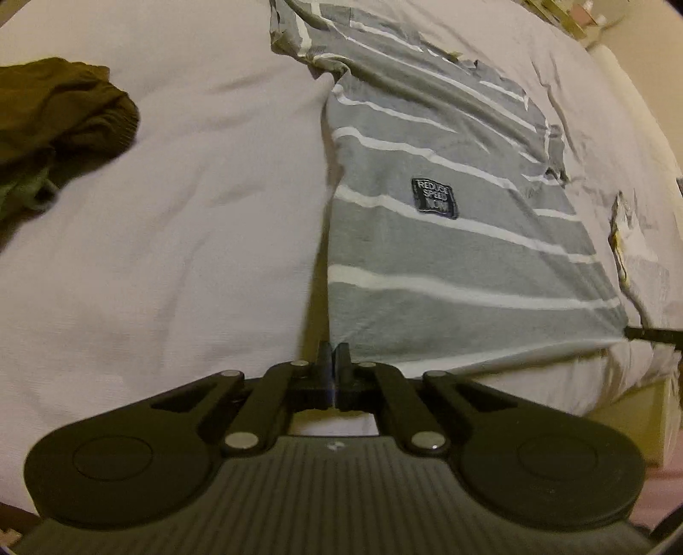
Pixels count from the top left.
am i right that point (503,497) is further from camera than point (356,112)
(Y/N)
=> N
0.1 m: is point (322,320) farther than that from the camera? (Y/N)
=> Y
What is the depth value of point (219,108)?
=> around 0.23 m
Let me know how far beyond point (445,223) point (521,223) sits along the viewing direction.
=> around 0.06 m
What's the camera's distance to point (336,538)?
=> around 0.04 m
Estimate how far point (445,223) lies from point (336,538) in the physical scene.
=> around 0.28 m
